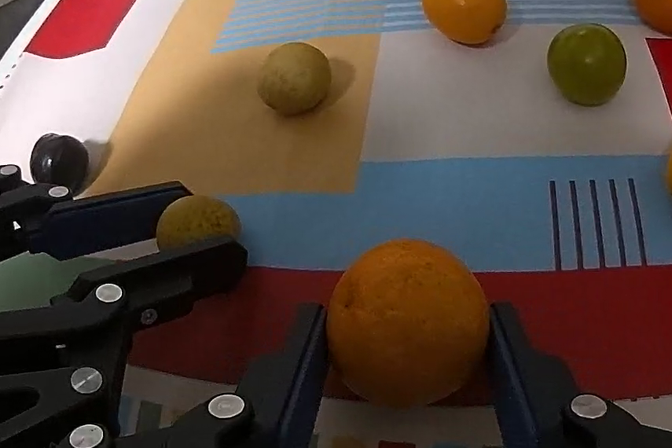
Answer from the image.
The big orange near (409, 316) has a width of 4 centimeters.
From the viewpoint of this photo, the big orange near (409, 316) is 10 centimeters away.
